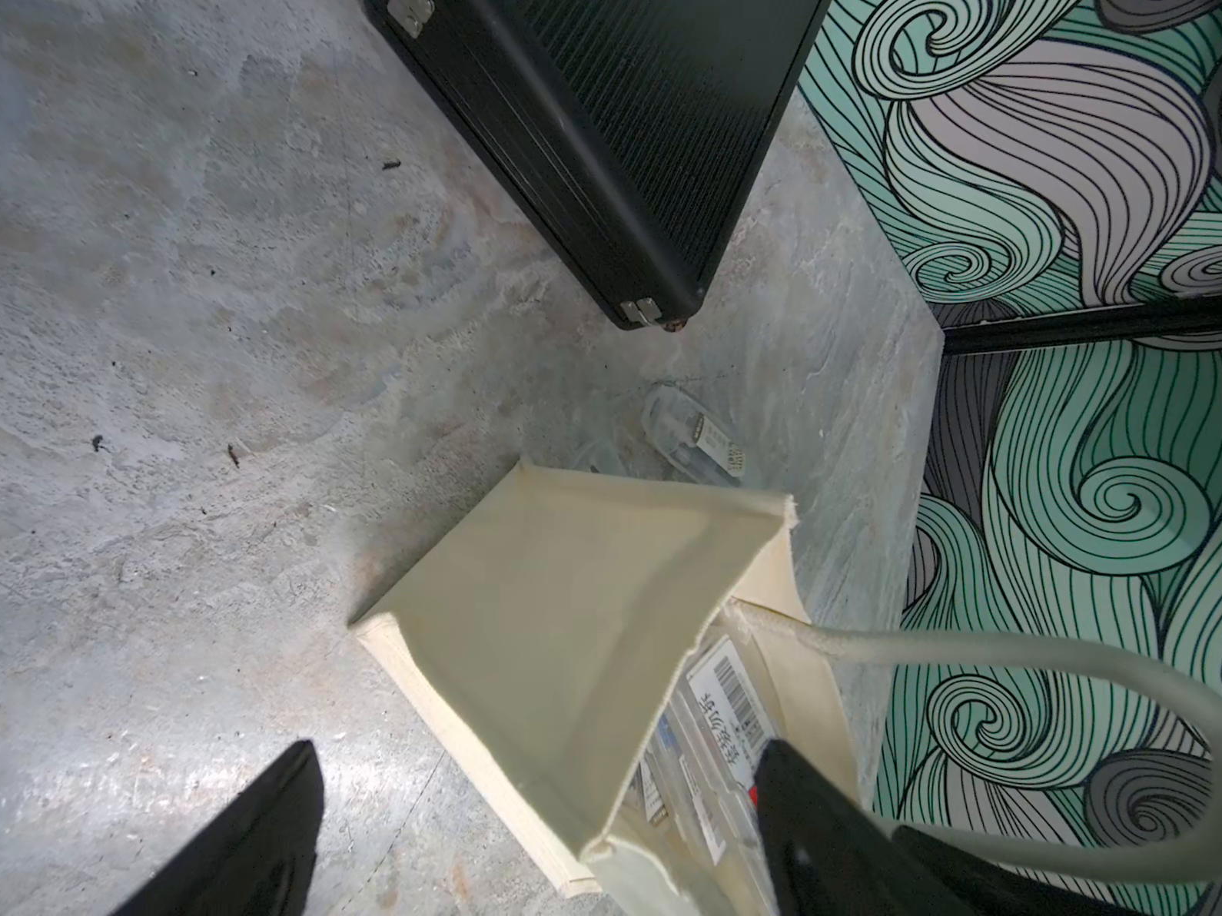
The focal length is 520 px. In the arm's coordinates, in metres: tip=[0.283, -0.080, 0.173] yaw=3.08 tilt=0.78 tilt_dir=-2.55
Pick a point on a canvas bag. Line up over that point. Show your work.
Canvas bag: pixel (552, 600)
Spot straight below the gripper: (303, 578)
Error right in the image ≈ 0.069 m
Error up in the image ≈ -0.003 m
Image right, in the arm's axes = (cos(yaw), sin(yaw)) = (cos(3.08), sin(3.08)) = (-0.998, 0.062)
Image up, in the arm's axes = (-sin(yaw), cos(yaw)) = (-0.062, -0.998)
Move = error right * image right + error up * image up = 0.069 * (-0.998, 0.062) + (-0.003) * (-0.062, -0.998) = (-0.069, 0.007) m
Target = tip + move = (0.283, -0.080) + (-0.069, 0.007) = (0.214, -0.073) m
Distance to move = sqrt((-0.069)^2 + 0.007^2) = 0.069 m
Lined up before moving (within 0.02 m)? 0.069 >= 0.02, so no
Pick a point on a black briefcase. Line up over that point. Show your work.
Black briefcase: pixel (608, 131)
Spot straight below the gripper: (303, 578)
Error right in the image ≈ 0.122 m
Error up in the image ≈ 0.193 m
Image right, in the arm's axes = (cos(yaw), sin(yaw)) = (cos(3.08), sin(3.08)) = (-0.998, 0.062)
Image up, in the arm's axes = (-sin(yaw), cos(yaw)) = (-0.062, -0.998)
Move = error right * image right + error up * image up = 0.122 * (-0.998, 0.062) + 0.193 * (-0.062, -0.998) = (-0.134, -0.185) m
Target = tip + move = (0.283, -0.080) + (-0.134, -0.185) = (0.149, -0.265) m
Distance to move = sqrt((-0.134)^2 + (-0.185)^2) = 0.228 m
Lined up before moving (within 0.02 m)? 0.228 >= 0.02, so no
